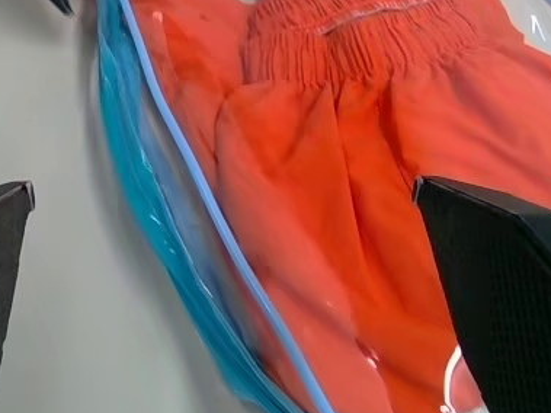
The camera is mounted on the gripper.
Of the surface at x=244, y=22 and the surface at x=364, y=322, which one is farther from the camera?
surface at x=244, y=22

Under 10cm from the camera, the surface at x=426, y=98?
Nope

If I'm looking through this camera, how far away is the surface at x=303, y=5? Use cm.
25

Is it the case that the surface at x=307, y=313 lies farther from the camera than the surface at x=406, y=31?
Nope

